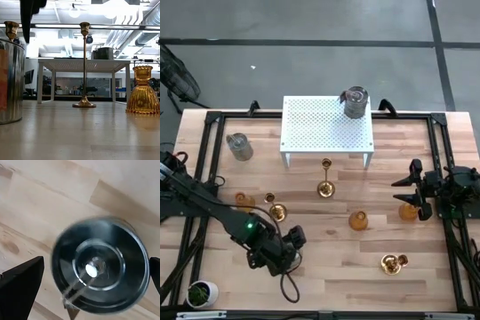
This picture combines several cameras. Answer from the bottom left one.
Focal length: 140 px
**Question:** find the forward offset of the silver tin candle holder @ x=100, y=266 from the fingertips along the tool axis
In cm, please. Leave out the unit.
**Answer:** 1.5

